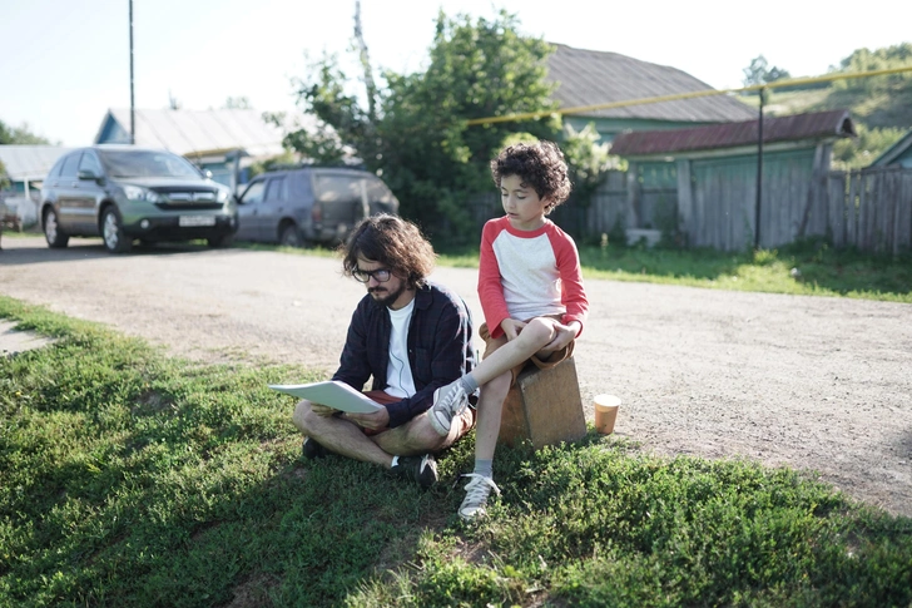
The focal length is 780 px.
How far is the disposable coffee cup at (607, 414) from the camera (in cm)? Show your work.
Endpoints: (607, 394), (607, 435)
Actual span ≈ 20.7 cm
Span in the image = 435 − 394 = 41 px
Depth = focal length × actual span ÷ span in the image = 780 × 20.7 ÷ 41 = 393.8 cm
